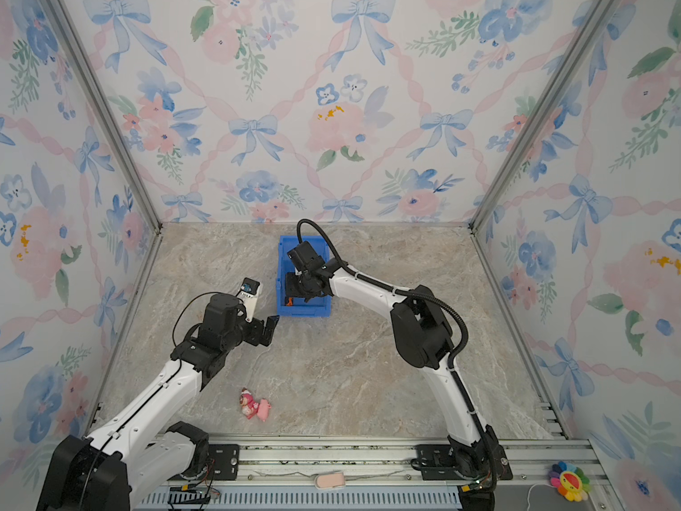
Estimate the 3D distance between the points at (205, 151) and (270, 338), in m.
0.623
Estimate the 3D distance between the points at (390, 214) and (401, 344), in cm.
71.3
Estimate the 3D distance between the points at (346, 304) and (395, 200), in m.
0.430
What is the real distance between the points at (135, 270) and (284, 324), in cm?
55.5
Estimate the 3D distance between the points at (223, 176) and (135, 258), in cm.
41.0
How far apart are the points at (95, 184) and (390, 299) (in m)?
0.825
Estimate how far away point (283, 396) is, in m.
0.853
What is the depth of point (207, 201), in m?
1.189
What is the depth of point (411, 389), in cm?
86.1
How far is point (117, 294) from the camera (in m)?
1.020
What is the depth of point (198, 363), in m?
0.582
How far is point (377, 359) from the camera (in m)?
0.912
